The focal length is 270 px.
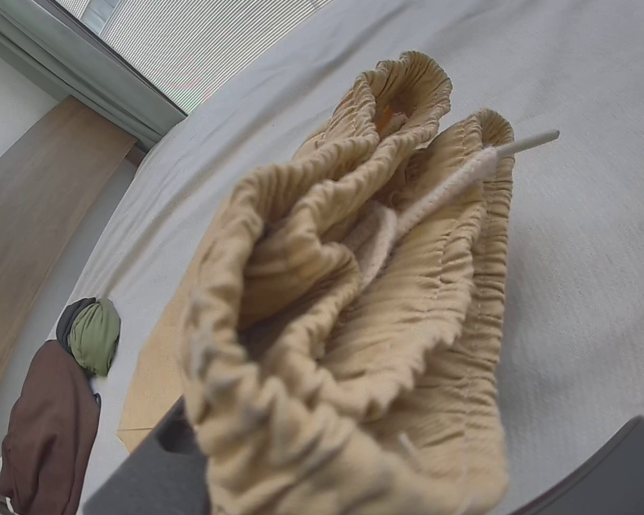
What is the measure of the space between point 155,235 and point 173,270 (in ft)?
0.442

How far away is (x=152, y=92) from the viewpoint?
0.830 meters

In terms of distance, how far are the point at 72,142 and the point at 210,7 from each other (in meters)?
0.769

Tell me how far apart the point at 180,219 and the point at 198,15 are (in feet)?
2.970

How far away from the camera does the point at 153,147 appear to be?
97.0 centimetres

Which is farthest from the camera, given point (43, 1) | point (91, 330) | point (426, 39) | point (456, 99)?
point (43, 1)

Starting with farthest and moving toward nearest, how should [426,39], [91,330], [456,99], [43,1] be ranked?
[43,1], [91,330], [426,39], [456,99]

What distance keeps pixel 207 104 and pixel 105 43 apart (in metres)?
0.617

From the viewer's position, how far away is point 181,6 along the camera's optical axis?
2.065ft

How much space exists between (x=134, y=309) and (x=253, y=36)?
99.9 cm

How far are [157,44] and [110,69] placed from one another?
8.72 inches

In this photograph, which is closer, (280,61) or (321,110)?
(321,110)

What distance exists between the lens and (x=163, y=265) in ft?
1.056

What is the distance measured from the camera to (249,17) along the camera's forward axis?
0.712m

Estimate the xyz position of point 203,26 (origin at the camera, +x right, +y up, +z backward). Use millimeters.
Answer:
(-405, 846, -712)

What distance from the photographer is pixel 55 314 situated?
23.90 inches

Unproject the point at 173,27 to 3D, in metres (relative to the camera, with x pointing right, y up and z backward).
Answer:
(-0.525, 0.858, -0.688)

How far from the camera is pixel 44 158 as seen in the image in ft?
2.038

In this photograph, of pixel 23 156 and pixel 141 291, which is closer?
pixel 141 291

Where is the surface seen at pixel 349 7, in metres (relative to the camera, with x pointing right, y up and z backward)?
(0.090, 0.527, -0.446)

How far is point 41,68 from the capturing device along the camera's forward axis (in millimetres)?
558

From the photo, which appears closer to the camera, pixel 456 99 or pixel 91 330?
pixel 456 99

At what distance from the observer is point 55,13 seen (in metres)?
0.460
